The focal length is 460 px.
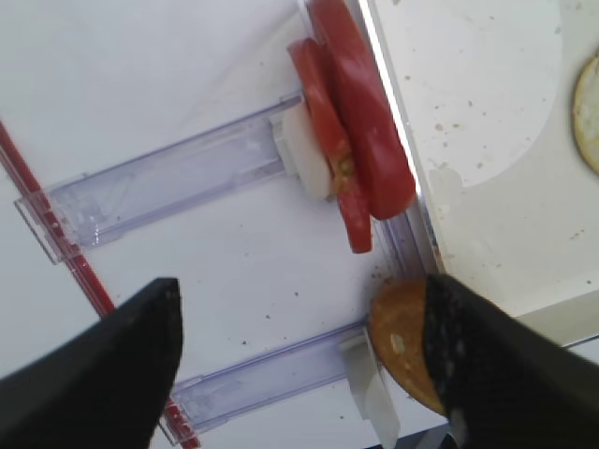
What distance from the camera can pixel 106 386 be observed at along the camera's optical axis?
0.08 metres

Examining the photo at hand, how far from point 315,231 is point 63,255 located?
0.14m

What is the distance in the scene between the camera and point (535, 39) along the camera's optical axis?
0.714 ft

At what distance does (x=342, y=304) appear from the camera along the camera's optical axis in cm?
27.0

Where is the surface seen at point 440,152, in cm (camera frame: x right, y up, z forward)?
(7.2, 2.6, 23.7)

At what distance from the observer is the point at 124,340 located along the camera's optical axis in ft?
0.28

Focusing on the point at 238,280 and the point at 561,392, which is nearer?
the point at 561,392

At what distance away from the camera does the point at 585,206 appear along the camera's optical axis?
0.822 ft

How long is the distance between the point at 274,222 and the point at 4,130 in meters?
0.14

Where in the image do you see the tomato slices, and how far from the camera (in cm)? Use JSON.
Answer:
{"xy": [360, 159], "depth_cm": 17.3}

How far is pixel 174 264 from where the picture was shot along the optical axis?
0.26m

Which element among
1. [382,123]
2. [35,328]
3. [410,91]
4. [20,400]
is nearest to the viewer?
[20,400]

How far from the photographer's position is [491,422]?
0.277 feet

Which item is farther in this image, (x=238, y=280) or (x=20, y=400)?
(x=238, y=280)

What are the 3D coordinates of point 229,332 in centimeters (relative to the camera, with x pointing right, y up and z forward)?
(-4.2, -7.7, 27.3)

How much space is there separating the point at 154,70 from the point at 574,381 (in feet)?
0.67

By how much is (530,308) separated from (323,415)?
0.14 meters

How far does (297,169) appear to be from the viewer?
19.2 centimetres
